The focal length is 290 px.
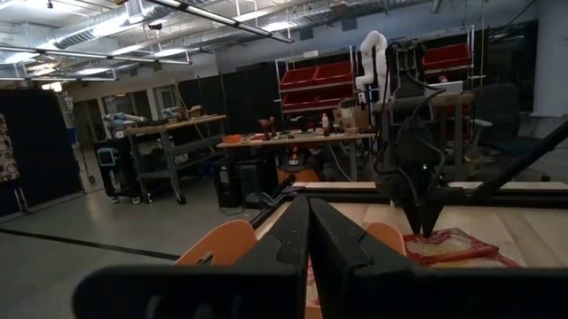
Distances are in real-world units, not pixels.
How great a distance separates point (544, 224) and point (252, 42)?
17.810 feet

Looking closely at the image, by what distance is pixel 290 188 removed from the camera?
3.237 feet

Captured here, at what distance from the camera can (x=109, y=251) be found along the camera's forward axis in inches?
104.02

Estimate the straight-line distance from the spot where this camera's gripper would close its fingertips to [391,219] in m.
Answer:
0.645

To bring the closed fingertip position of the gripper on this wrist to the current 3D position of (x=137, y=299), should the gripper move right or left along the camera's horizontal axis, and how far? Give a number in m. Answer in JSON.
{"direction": "left", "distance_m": 0.028}

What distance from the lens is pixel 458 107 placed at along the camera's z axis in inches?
87.56

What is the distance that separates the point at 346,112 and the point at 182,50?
12.290ft

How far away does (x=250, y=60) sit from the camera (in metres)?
5.357

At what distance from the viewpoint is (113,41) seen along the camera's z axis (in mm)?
5095

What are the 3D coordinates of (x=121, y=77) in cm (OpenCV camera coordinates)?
(-308.6, -159.0, 533.4)

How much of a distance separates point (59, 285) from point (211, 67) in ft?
13.941

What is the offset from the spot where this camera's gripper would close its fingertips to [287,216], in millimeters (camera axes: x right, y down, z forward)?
(-10, -3, -24)

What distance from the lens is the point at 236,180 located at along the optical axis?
3.468m

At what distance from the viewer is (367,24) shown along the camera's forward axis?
191.14 inches

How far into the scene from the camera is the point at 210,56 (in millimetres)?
5404

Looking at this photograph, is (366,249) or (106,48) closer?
(366,249)

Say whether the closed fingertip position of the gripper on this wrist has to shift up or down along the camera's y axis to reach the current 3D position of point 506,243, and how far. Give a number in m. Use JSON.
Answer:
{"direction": "down", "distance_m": 0.130}

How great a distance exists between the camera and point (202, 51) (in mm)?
5405

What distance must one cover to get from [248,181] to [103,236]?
163.0 centimetres

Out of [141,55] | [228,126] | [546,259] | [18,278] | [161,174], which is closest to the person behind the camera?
[546,259]

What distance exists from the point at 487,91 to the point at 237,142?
8.550 ft

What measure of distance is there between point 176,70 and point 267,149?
3079 millimetres

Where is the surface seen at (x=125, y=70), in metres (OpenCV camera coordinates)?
(-3.000, -1.721, 5.329)

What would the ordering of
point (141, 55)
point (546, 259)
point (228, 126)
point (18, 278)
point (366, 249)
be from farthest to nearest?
point (141, 55) > point (228, 126) > point (18, 278) > point (546, 259) > point (366, 249)

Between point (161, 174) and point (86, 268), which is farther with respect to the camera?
point (161, 174)

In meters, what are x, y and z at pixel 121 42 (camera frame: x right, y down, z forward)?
(-2.962, -2.148, 5.112)

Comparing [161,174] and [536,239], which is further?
[161,174]
